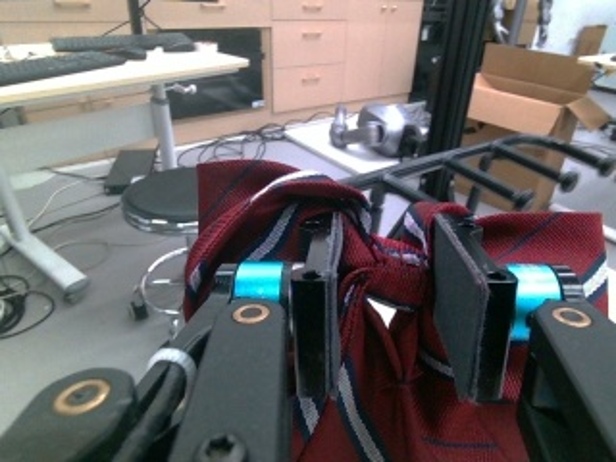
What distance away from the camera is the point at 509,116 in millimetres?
1677

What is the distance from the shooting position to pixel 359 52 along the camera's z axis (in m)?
2.92

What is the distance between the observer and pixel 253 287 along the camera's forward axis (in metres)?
0.08

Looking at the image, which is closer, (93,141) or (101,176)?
(93,141)

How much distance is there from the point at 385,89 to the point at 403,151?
3.916 feet

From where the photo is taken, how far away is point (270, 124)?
276.3 centimetres

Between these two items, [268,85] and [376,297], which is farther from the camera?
[268,85]

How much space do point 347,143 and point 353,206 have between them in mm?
2382

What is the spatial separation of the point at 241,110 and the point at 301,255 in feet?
8.71

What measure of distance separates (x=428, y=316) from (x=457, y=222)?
28 millimetres

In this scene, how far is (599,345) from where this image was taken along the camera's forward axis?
0.186 feet

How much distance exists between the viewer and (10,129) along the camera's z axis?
137.8cm

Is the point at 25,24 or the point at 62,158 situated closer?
the point at 62,158

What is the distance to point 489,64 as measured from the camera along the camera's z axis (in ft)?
6.26

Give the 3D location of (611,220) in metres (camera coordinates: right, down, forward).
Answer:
(1.406, -0.049, 1.805)

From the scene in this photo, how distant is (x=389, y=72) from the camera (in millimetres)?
3176

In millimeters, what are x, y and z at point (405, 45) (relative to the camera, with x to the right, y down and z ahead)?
(748, -1424, 3138)

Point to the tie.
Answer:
(256, 210)
